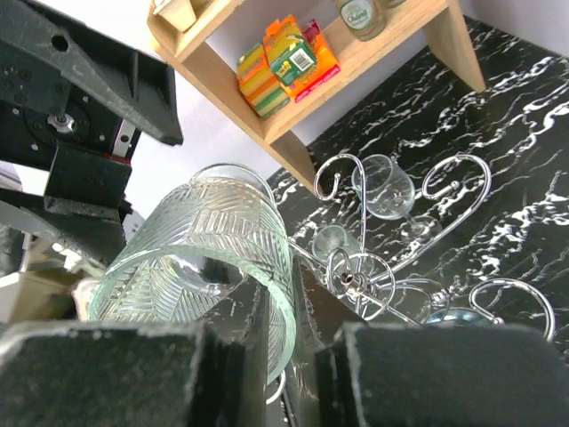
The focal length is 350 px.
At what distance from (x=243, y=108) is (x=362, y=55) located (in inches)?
9.22

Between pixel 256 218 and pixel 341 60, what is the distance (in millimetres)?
585

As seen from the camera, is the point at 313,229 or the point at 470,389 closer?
the point at 470,389

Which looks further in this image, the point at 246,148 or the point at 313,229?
the point at 246,148

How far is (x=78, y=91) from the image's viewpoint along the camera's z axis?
235 mm

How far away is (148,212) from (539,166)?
3.049ft

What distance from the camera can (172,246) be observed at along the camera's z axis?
0.335 feet

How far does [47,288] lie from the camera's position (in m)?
2.55

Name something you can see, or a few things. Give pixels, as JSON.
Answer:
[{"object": "wine glass", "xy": [209, 258]}]

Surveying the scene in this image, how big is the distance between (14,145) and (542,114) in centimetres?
71.7

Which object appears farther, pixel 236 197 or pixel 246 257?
pixel 236 197

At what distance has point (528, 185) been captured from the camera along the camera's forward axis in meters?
0.54

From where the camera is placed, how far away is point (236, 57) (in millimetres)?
768

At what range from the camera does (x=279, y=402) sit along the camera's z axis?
63.2cm

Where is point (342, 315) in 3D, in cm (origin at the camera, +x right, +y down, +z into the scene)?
(1.3, 2.3, 8.3)

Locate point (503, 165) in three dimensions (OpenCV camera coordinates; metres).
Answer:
(0.363, -0.088, 0.581)

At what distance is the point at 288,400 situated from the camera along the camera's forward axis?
62.5 centimetres

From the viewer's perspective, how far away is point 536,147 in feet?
1.84
